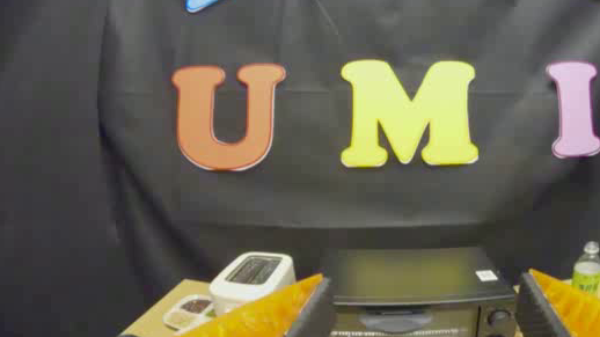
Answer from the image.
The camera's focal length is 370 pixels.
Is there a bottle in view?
yes

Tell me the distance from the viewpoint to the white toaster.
71.1 centimeters

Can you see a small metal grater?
no

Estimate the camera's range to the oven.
48.6 centimeters

